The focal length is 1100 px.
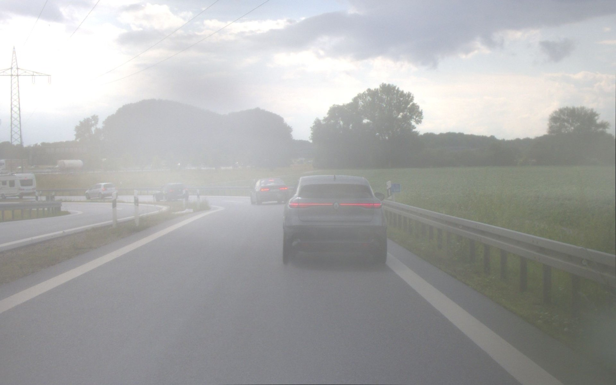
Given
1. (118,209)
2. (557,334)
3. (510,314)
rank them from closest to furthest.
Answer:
(557,334) → (510,314) → (118,209)

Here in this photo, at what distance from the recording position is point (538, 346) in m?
9.91

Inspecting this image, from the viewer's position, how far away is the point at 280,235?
1728 cm

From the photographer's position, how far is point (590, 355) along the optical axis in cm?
946

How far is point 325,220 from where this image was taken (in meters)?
17.3

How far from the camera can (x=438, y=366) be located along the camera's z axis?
346 inches

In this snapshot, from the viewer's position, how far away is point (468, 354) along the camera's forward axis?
934 cm

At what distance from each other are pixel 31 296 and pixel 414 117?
27.6 m

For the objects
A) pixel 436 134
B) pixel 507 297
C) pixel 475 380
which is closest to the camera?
pixel 475 380

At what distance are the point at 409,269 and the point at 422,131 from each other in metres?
22.8

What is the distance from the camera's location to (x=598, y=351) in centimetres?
963

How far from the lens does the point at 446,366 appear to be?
8.71m

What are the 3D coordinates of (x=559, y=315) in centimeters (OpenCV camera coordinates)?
(273, 136, 1185)

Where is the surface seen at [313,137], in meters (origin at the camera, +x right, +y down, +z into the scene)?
(0.12, -0.81, 17.36)

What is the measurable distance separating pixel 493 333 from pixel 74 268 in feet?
28.0

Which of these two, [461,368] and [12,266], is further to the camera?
[12,266]

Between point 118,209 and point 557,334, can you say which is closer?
point 557,334

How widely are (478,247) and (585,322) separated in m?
7.45

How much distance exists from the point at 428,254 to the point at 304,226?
14.4 feet

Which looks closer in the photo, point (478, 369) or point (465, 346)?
point (478, 369)

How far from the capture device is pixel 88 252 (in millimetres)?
21384

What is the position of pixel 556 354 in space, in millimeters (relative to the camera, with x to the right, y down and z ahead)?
(2105, 1381, 9237)

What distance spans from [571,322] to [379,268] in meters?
6.26
